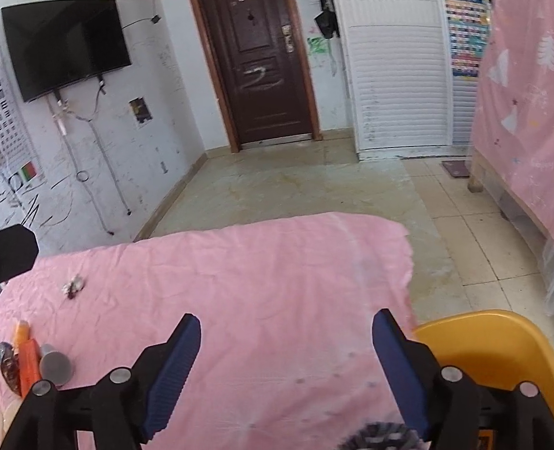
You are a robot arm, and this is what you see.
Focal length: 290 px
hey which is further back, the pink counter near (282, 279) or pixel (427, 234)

pixel (427, 234)

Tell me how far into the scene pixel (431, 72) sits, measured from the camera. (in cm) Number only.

165.0

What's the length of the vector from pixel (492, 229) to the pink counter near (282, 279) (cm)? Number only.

150.3

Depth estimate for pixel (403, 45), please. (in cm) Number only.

158.1

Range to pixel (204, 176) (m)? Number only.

2.486

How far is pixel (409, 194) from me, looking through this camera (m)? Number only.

1.635

